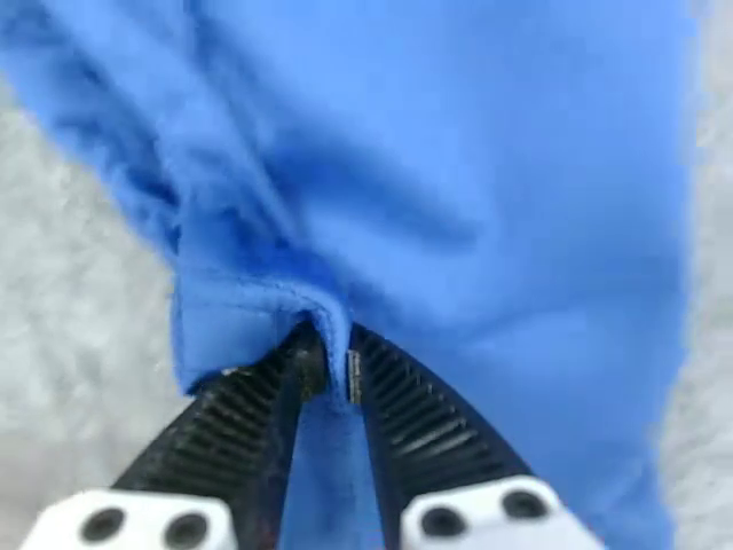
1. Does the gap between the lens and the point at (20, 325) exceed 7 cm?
yes
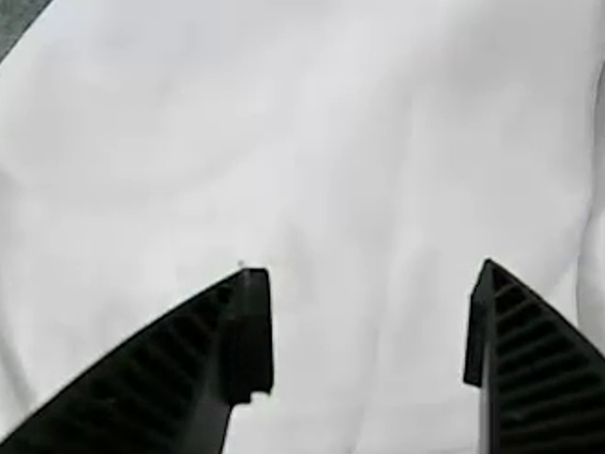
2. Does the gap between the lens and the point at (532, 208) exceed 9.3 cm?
yes
